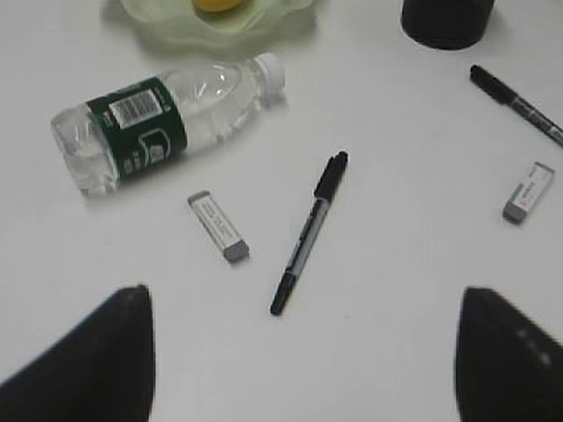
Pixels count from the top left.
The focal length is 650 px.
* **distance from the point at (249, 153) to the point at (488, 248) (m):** 0.185
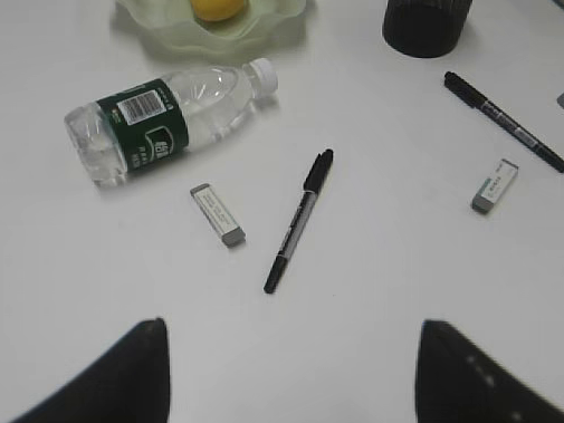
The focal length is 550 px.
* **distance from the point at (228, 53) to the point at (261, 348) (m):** 0.297
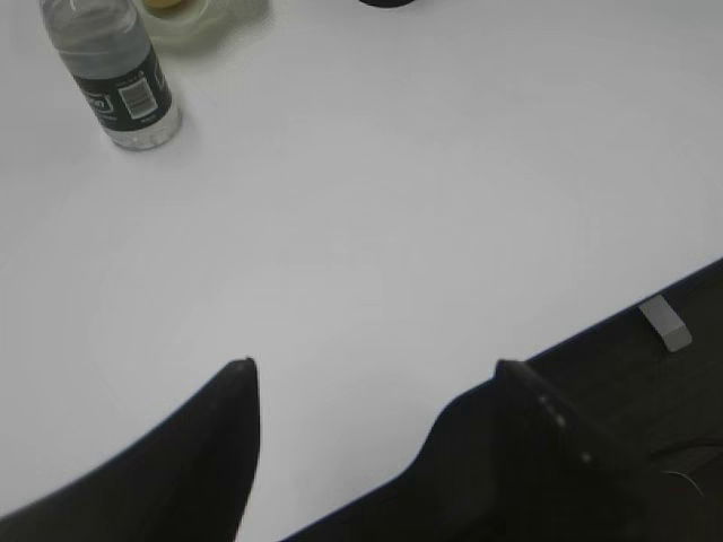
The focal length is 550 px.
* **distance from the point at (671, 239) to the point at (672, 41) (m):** 0.216
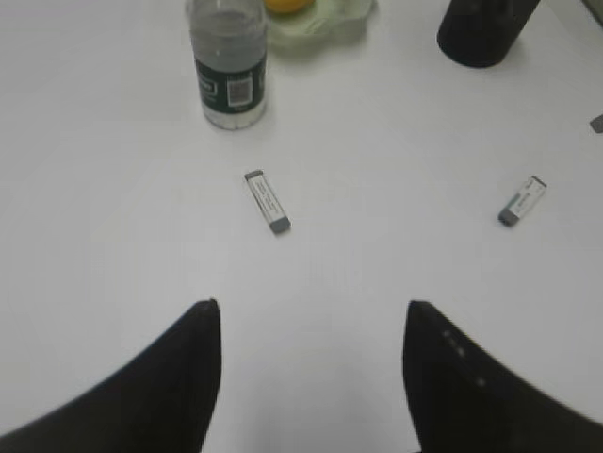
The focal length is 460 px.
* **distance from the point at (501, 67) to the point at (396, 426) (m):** 0.376
